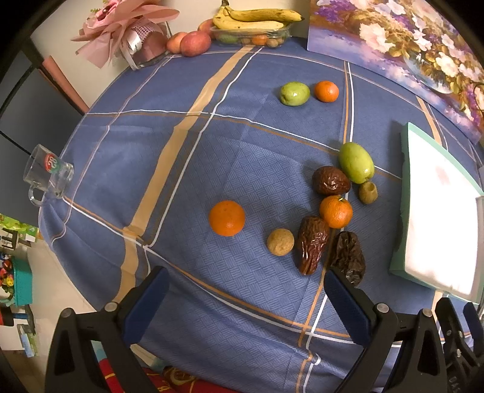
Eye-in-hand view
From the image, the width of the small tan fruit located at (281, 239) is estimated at 0.026 m.
